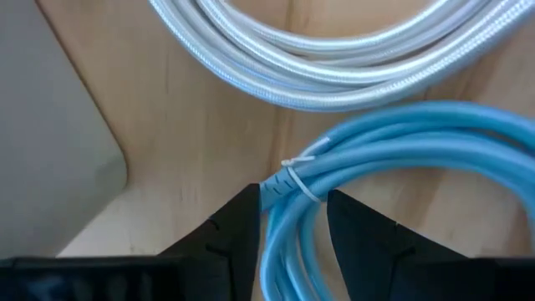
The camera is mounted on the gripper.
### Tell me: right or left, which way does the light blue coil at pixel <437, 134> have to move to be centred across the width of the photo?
Left.

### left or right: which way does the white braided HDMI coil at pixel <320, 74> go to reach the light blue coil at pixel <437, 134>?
Right.

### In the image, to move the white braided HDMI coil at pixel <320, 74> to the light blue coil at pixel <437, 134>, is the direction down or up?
Down.

